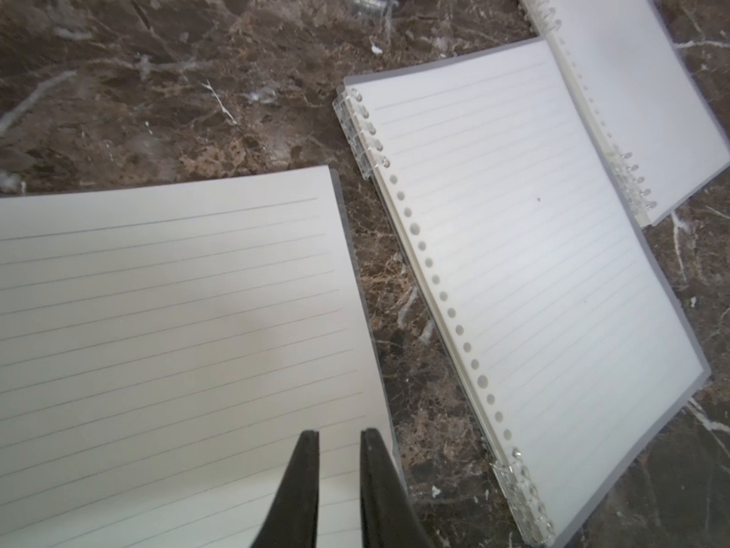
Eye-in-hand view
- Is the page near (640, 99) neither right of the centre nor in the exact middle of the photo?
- No
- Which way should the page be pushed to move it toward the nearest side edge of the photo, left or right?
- Right
